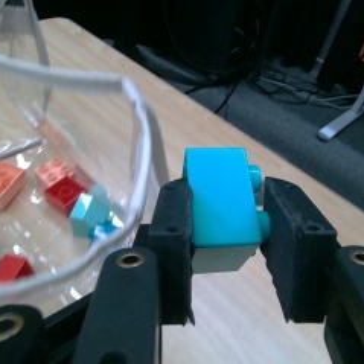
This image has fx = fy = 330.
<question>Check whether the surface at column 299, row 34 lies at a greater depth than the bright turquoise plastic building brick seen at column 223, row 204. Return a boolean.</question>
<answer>True</answer>
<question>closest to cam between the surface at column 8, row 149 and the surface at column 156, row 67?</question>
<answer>The surface at column 8, row 149.</answer>
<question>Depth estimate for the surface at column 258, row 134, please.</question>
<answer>1.58 metres.</answer>
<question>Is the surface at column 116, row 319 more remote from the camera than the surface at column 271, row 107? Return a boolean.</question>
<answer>False</answer>
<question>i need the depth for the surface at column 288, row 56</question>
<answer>2.08 metres.</answer>
